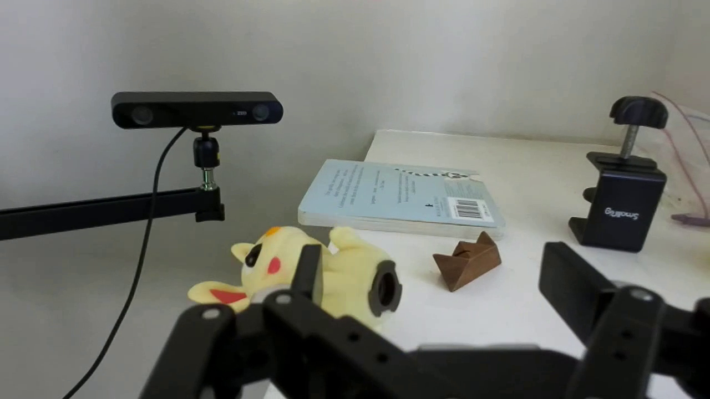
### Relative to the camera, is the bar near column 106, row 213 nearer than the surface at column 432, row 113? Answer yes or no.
Yes

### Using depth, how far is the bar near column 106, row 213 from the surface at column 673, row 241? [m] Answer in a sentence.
In the real scene, the bar near column 106, row 213 and the surface at column 673, row 241 are separated by 0.579 m, point to point.

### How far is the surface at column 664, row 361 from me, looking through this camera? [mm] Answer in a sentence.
From the viewpoint of this photo, the surface at column 664, row 361 is 114 mm away.

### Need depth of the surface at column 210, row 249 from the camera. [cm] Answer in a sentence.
The depth of the surface at column 210, row 249 is 92.8 cm.

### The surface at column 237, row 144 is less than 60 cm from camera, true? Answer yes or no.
No

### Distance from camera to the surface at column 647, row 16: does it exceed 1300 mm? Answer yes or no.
No

